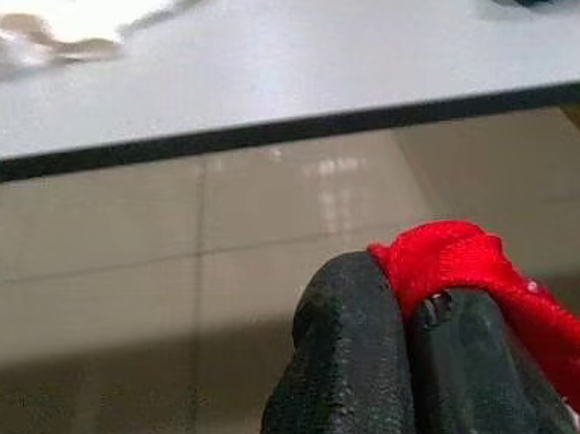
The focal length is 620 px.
1. Which object, pixel (453, 233) or pixel (291, 114), has more distance to the camera? Reply in plain English.
Pixel (291, 114) is the more distant one.
2. If you measured from the camera, would pixel (182, 68) or pixel (479, 310) be closer? Reply in plain English.
Going with pixel (479, 310).
3. Camera-to-pixel (432, 268) range? Reply in plain English.
8.2 cm from the camera.
4. Pixel (432, 268) to pixel (291, 114), how far? Reply in plain English.
28.8 cm
5. Based on this photo, what's the distance between pixel (453, 233) and pixel (182, 68)? Reply in plain English.
Looks like 37.0 cm.
6. how far pixel (479, 310) from pixel (508, 300)
Reply in plain English.
About 0.7 cm.
